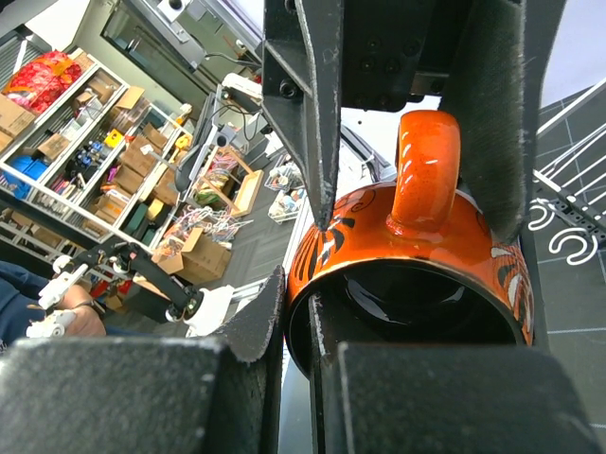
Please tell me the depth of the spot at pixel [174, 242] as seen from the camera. around 127.5in
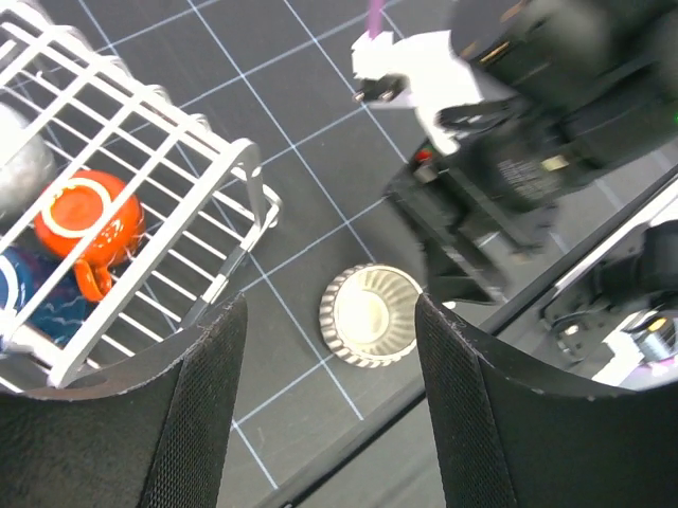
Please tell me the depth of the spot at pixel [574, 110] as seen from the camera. around 7.3in
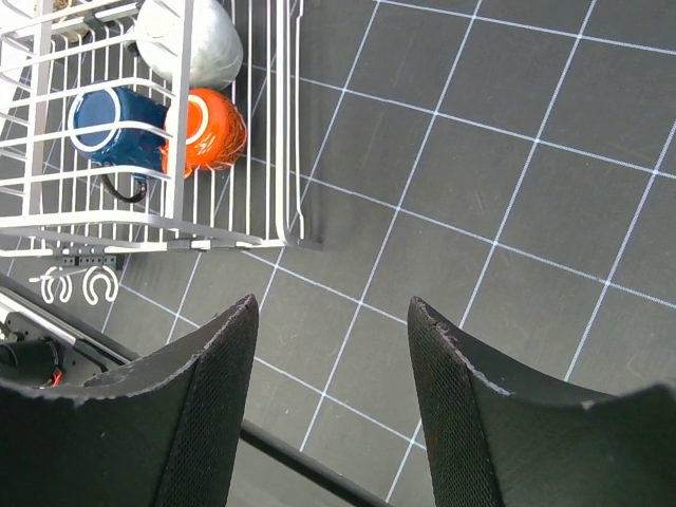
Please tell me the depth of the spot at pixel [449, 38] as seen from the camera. around 17.2in
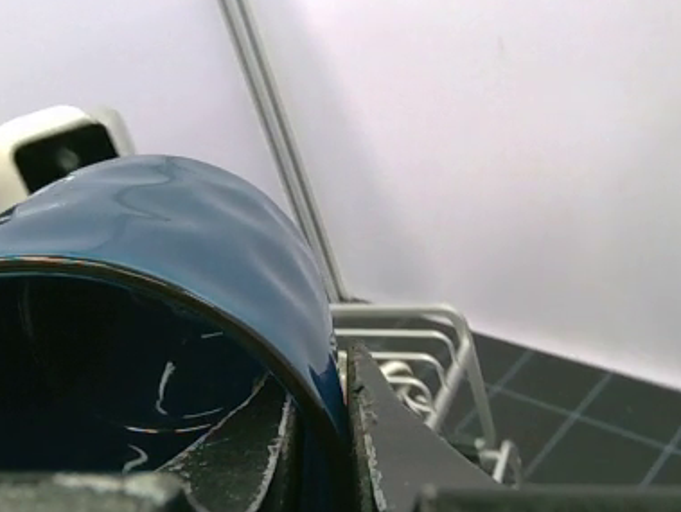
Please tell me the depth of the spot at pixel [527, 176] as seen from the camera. around 30.7in
